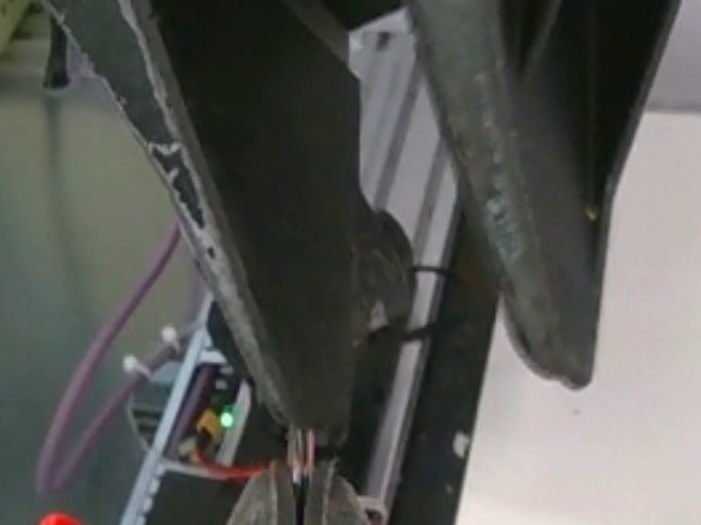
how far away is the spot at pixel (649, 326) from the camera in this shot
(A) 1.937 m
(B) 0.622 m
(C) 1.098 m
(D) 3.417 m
B
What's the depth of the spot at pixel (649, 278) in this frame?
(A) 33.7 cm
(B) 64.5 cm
B
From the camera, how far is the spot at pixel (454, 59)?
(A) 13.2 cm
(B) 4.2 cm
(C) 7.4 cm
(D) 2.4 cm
A
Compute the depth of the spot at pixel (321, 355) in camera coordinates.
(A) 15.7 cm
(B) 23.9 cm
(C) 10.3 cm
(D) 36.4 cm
A
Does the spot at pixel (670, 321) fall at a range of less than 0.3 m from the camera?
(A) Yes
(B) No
B
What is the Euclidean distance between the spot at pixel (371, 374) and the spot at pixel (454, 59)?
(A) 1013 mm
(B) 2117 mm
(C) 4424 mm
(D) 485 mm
D
